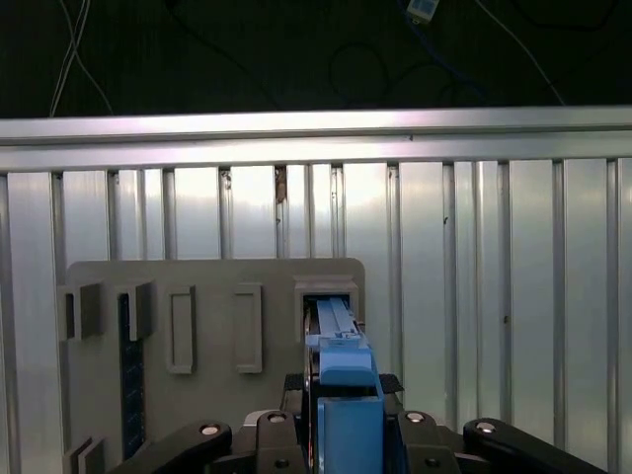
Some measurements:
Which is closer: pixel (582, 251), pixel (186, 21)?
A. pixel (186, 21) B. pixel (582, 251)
B. pixel (582, 251)
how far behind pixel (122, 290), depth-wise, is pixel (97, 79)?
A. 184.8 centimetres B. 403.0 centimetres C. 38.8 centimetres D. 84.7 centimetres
D. 84.7 centimetres
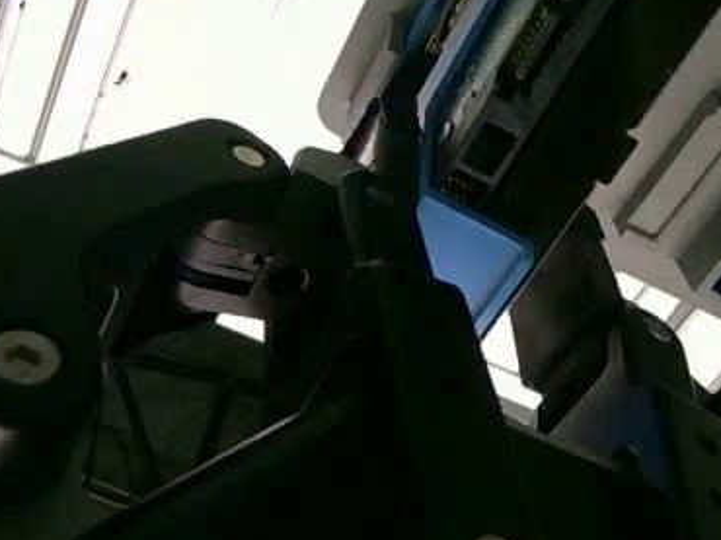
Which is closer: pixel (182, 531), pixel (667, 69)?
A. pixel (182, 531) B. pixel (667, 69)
A. pixel (182, 531)
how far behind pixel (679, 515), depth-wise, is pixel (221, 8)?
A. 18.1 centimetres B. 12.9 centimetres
A. 18.1 centimetres
